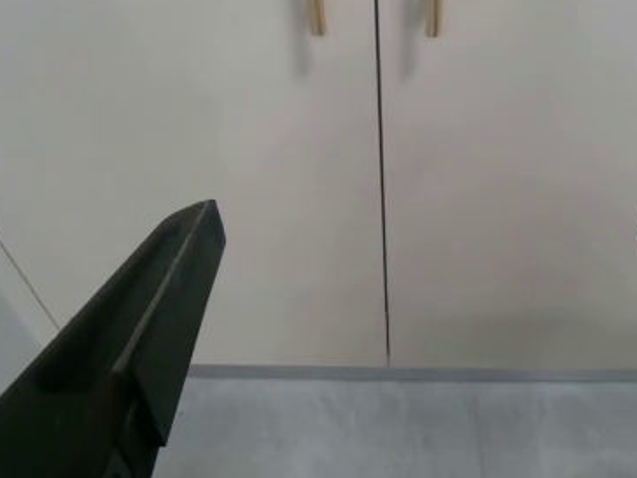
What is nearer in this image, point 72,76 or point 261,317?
point 72,76

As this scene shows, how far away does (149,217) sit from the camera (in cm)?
50.7

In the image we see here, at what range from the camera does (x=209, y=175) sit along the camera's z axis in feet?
1.53

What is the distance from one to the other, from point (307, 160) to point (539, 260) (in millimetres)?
227

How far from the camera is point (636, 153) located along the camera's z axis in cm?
40.9

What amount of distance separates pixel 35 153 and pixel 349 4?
0.908ft

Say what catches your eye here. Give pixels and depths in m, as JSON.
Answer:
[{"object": "cupboard doors", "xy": [536, 147], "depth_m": 0.416}]

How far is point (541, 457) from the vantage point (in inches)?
25.03

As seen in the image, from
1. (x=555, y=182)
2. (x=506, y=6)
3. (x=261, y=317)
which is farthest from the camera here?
(x=261, y=317)

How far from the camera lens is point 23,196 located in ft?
1.68

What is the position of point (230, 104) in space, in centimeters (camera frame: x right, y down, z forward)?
(-6.1, -9.7, 42.1)

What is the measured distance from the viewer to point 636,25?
0.34 meters

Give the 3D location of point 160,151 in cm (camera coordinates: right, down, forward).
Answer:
(-11.8, -6.7, 45.7)

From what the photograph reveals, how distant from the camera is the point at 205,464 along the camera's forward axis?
0.69m

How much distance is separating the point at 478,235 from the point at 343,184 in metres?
0.13

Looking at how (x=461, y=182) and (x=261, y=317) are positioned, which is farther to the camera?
(x=261, y=317)

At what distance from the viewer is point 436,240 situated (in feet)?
1.60

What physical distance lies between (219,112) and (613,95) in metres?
0.28
